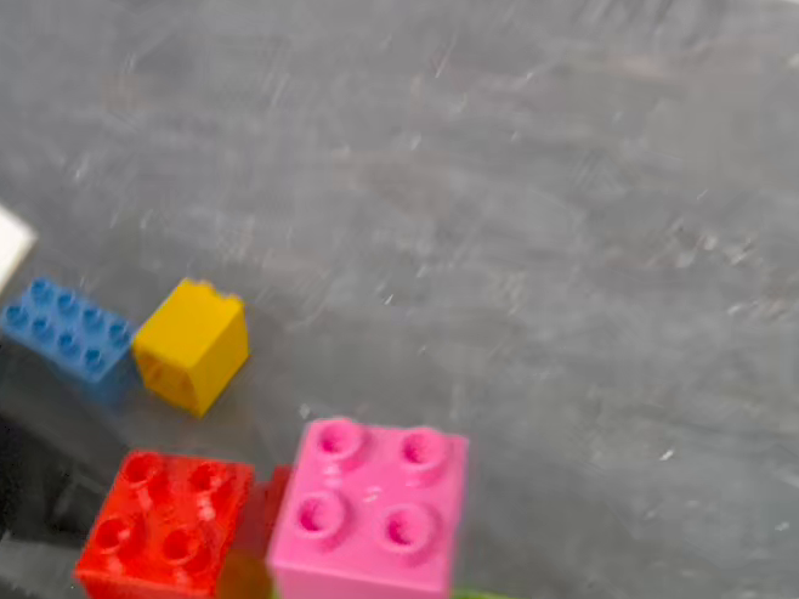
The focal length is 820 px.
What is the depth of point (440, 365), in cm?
36.6
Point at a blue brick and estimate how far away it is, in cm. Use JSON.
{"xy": [71, 333], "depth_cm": 35.8}
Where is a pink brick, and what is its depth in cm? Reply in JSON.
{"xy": [373, 527], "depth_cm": 14.9}
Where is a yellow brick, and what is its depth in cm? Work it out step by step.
Location: (190, 344)
Edge pixels: (156, 395), (230, 295)
Size in pixels = √((230 − 156)² + (395 − 295)²) = 124 px
True size ≈ 5.1 cm
Distance = focal length × true size ÷ size in pixels = 820 × 5.1 ÷ 124 = 33.7 cm
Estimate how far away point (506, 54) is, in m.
0.500
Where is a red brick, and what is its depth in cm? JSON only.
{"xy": [168, 554], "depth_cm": 17.2}
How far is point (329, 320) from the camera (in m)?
0.385
